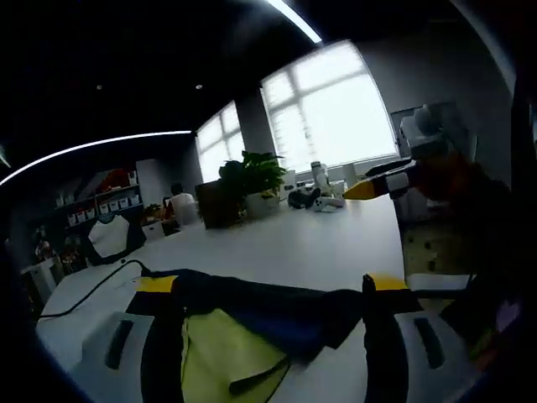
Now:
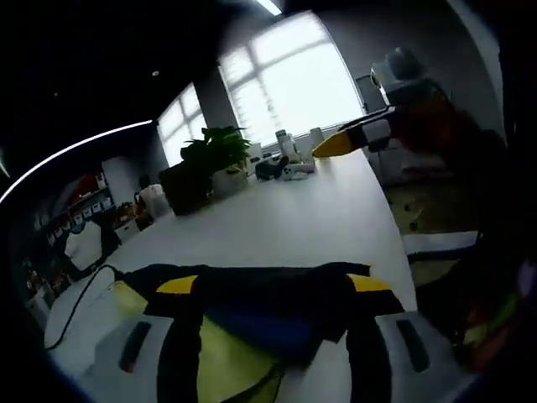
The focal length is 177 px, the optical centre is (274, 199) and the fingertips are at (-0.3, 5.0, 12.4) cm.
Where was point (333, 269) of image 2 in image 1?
[344, 294]
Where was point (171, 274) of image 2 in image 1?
[200, 280]
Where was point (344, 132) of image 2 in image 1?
[370, 181]
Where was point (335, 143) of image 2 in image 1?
[361, 189]
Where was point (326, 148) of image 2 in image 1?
[354, 192]
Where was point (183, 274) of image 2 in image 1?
[211, 282]
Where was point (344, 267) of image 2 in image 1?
[354, 293]
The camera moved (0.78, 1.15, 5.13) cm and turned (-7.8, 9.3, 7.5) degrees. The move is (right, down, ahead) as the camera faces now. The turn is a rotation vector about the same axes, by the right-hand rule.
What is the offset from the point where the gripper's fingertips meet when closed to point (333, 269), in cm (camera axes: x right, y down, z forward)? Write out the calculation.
Match in image 1: (344, 294)
Lens distortion: too large to triangulate
Estimated depth ≈ 17.0 cm
Right of the camera ≈ 6.3 cm
Down from the camera ≈ 7.4 cm
Offset = (right, down, depth) - fingertips = (6.3, 7.4, 17.0) - (-0.3, 5.0, 12.4) = (6.6, 2.4, 4.6) cm
Is that point where the fingertips would close? no
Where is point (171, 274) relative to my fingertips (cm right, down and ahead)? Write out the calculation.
Match in image 1: (200, 280)
Lens distortion: too large to triangulate
Estimated depth ≈ 26.2 cm
Right of the camera ≈ -18.9 cm
Down from the camera ≈ 13.7 cm
Offset = (right, down, depth) - fingertips = (-18.9, 13.7, 26.2) - (-0.3, 5.0, 12.4) = (-18.6, 8.7, 13.8) cm
Is that point where the fingertips would close? no
